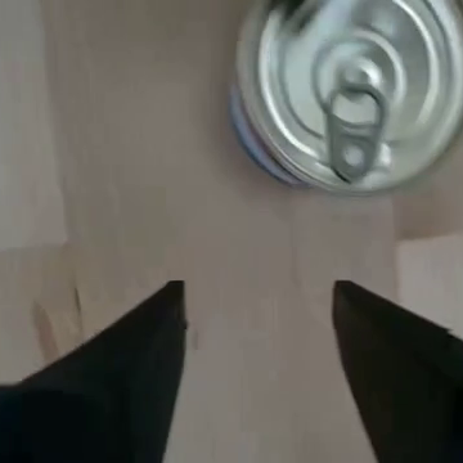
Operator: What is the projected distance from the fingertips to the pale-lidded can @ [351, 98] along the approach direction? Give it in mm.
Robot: 51 millimeters
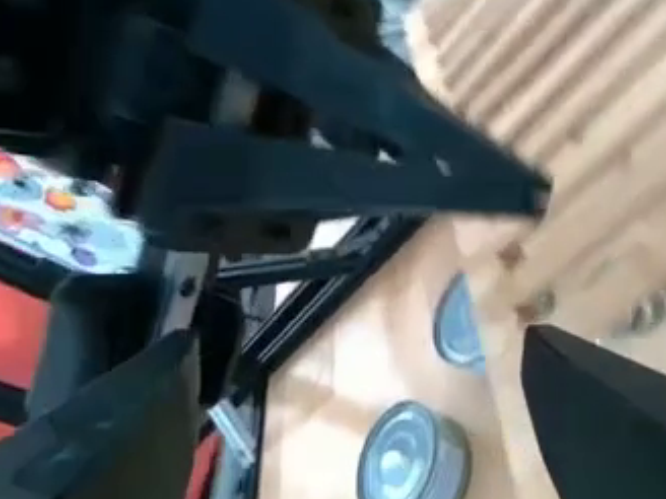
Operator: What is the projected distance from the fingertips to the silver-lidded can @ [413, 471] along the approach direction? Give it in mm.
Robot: 271 millimeters
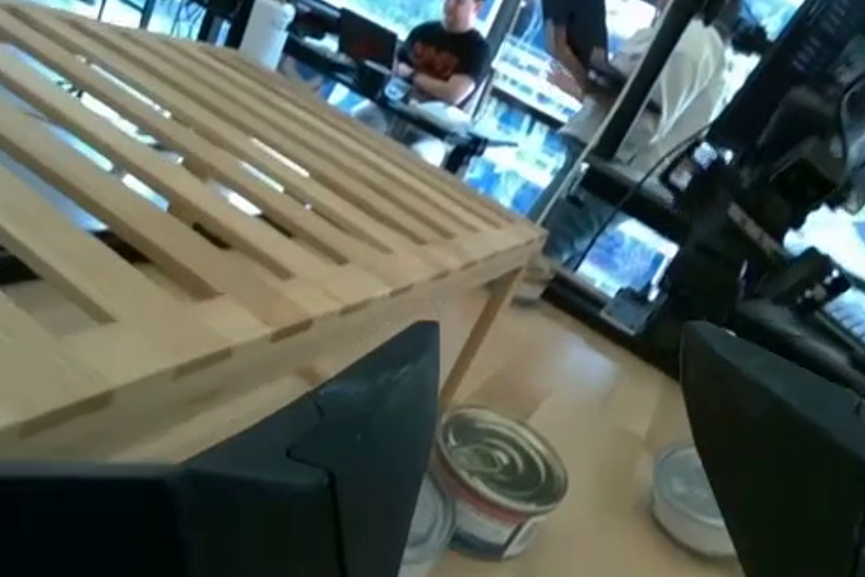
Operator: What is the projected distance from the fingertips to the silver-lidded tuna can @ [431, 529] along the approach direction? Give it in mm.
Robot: 131 millimeters
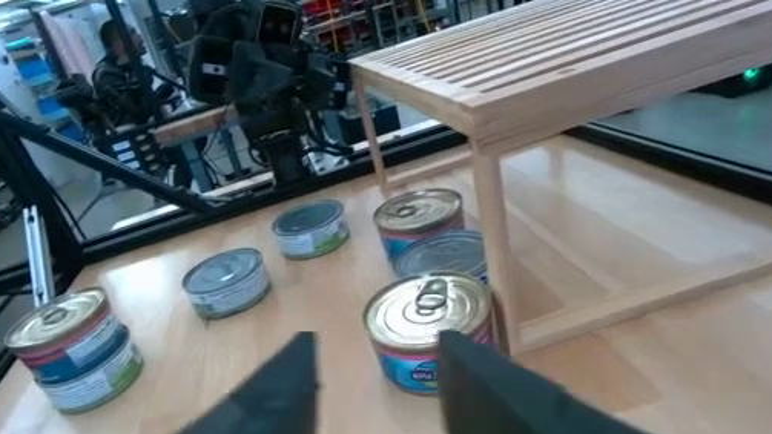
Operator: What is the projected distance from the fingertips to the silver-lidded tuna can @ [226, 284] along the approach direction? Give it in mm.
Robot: 340 millimeters
